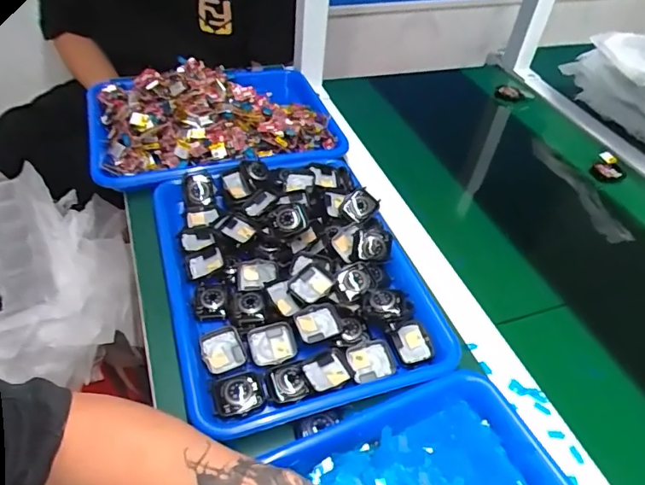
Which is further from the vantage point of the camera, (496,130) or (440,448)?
(496,130)

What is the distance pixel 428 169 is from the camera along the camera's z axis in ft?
3.781

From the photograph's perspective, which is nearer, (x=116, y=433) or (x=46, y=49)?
(x=116, y=433)

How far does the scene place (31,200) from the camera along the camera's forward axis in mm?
770

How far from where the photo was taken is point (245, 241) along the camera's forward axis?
0.543m

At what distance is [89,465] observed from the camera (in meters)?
0.343

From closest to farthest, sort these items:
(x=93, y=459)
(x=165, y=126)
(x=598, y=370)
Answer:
1. (x=93, y=459)
2. (x=598, y=370)
3. (x=165, y=126)

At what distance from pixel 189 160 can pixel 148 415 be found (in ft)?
1.114

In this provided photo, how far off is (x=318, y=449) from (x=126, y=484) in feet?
0.463

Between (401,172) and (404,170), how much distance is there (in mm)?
11

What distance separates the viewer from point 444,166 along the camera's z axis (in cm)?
117.2

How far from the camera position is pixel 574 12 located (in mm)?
1692

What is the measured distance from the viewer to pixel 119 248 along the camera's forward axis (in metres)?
0.737

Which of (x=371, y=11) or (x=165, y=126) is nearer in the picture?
(x=165, y=126)

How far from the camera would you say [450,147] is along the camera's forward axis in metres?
1.132

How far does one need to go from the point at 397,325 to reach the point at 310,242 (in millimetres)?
133

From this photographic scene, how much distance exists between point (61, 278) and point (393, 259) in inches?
18.17

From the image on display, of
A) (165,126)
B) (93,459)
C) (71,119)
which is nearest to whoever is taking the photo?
(93,459)

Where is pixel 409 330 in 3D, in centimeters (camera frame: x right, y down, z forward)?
(8.6, 8.7, 48.0)

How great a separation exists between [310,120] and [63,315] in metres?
0.426

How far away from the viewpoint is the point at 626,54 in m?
0.767

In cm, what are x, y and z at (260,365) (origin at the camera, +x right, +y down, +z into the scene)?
(-5.7, 11.3, 45.0)

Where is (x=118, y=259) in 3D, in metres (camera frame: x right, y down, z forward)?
(-0.302, 0.025, 0.722)
